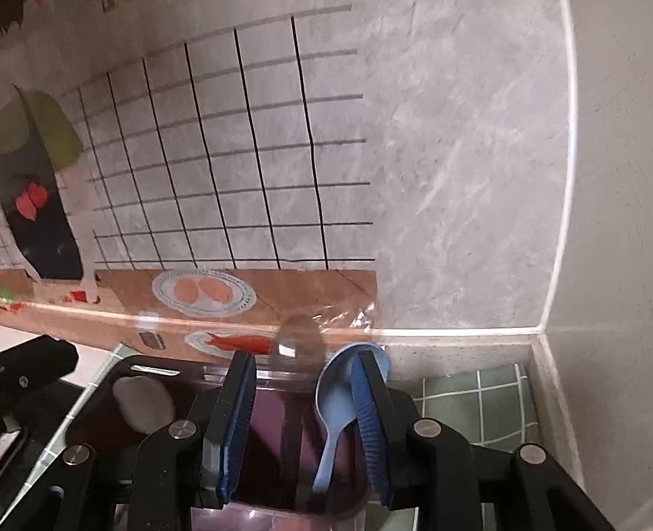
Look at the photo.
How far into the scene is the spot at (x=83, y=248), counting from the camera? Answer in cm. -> Approximately 33.6 centimeters
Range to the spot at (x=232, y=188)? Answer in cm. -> Approximately 26.6 centimeters
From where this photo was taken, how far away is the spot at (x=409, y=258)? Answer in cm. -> Approximately 26.9 centimeters
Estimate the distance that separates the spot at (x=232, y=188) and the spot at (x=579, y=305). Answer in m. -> Approximately 0.269 meters
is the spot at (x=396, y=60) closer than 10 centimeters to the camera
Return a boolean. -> False
